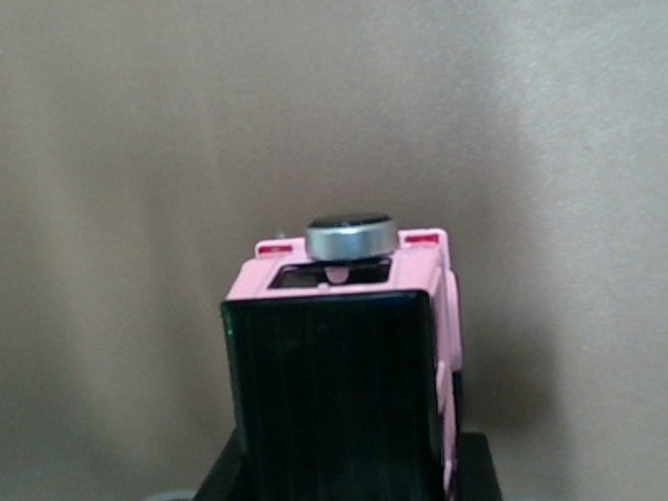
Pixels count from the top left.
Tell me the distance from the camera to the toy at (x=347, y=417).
4.9in
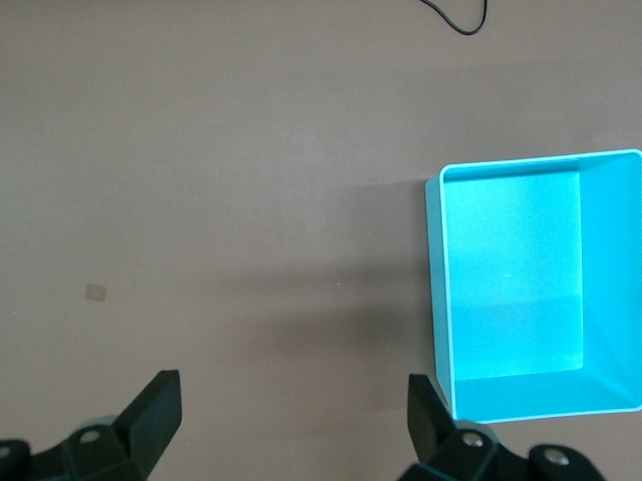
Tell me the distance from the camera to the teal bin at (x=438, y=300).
20.2in
